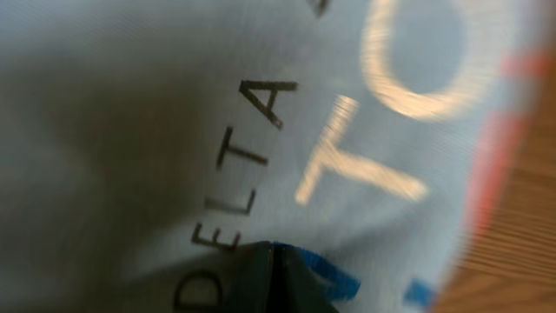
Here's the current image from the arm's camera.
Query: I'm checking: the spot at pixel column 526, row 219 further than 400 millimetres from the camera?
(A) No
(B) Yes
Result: A
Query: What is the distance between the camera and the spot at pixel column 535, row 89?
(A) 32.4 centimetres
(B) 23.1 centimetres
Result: B
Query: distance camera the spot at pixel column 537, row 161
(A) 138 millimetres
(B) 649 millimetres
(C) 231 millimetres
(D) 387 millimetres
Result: C
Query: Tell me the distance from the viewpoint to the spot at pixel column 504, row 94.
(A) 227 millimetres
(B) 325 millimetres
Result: A
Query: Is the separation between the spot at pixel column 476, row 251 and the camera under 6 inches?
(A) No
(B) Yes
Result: A
